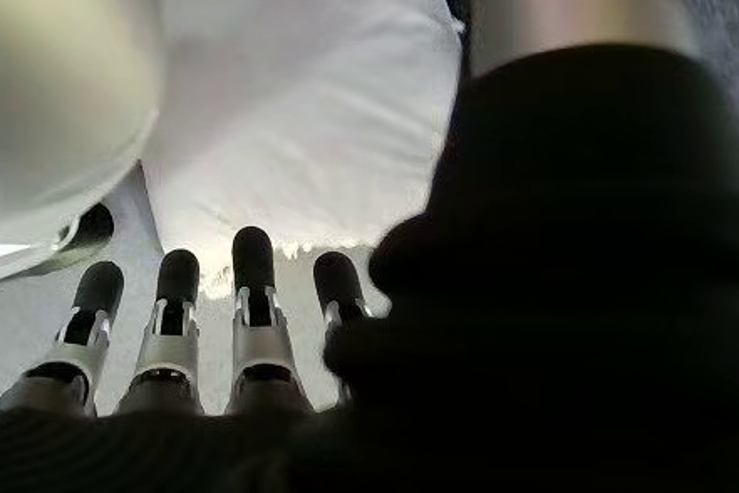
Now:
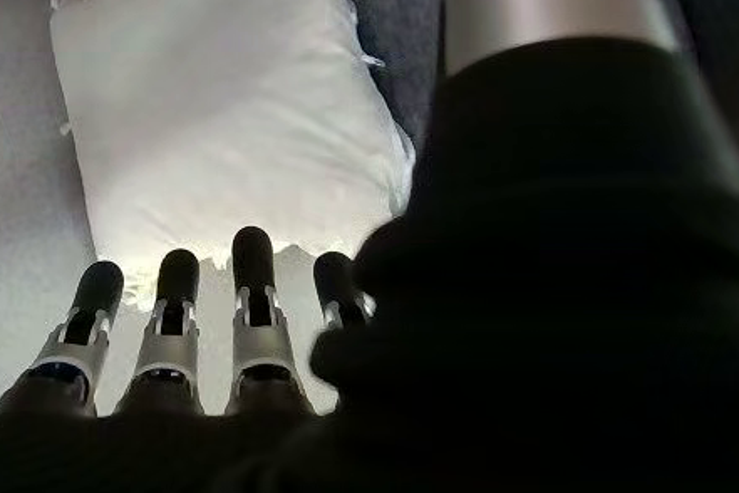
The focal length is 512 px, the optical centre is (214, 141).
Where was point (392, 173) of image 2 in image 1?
hidden
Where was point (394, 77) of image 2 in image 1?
hidden
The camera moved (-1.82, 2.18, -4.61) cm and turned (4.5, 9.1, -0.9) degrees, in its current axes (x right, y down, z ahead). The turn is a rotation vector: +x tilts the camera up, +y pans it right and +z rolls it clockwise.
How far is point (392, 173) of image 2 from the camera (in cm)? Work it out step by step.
In image 1: hidden, so can't triangulate
Depth ≈ 40.0 cm
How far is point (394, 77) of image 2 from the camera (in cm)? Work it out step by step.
In image 1: hidden, so can't triangulate
Depth ≈ 41.5 cm
